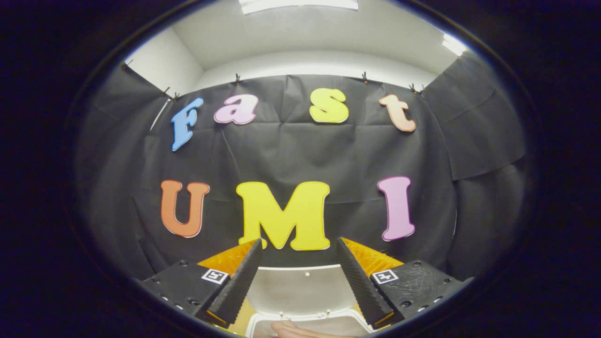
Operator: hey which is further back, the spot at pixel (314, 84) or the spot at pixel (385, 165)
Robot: the spot at pixel (314, 84)
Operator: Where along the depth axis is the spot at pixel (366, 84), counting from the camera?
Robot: ~674mm
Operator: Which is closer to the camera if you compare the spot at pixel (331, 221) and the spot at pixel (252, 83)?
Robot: the spot at pixel (331, 221)
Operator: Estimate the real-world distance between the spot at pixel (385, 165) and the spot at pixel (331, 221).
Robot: ~343mm
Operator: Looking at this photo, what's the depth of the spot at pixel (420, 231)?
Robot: ~482mm
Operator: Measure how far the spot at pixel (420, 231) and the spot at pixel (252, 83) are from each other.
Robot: ~1232mm
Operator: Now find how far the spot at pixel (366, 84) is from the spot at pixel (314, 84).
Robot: ~321mm
